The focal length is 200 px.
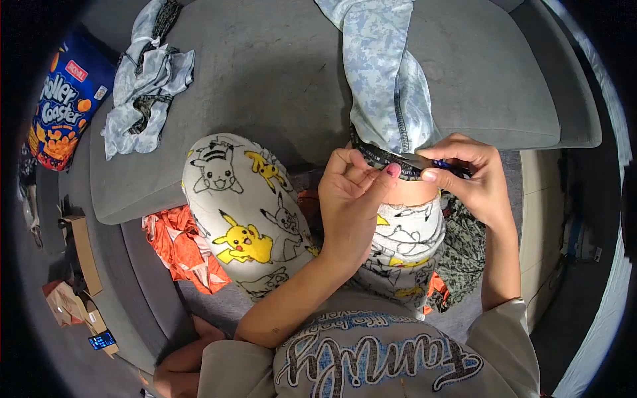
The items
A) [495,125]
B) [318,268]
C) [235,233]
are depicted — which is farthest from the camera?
[495,125]

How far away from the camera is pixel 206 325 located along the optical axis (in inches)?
28.40

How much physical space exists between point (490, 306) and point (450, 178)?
244mm

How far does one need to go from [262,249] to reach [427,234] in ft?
0.70

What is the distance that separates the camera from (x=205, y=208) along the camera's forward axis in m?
0.20

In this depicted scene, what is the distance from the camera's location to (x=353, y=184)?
0.21 metres

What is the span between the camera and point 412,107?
0.649 ft

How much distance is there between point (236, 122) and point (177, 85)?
0.15 m

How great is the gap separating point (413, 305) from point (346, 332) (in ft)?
0.63

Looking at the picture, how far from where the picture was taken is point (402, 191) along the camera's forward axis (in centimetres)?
22.0

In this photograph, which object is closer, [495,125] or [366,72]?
[366,72]

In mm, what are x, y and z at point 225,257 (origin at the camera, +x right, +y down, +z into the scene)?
(-126, 56, 229)

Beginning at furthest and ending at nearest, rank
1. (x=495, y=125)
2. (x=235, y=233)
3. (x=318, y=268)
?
(x=495, y=125), (x=235, y=233), (x=318, y=268)

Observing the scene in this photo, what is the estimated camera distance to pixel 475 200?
0.511ft

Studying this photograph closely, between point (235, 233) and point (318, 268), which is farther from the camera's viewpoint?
point (235, 233)

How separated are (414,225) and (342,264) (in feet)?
0.36

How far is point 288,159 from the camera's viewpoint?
0.973ft

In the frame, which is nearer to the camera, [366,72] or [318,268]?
[318,268]

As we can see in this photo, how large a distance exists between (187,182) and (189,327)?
36.96 inches

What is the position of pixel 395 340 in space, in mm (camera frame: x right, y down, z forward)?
(81, 149, 193)

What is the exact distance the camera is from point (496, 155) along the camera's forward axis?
0.14 meters

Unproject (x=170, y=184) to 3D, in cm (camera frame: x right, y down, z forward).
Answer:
(-27.3, -5.0, 28.0)

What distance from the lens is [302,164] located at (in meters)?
0.31
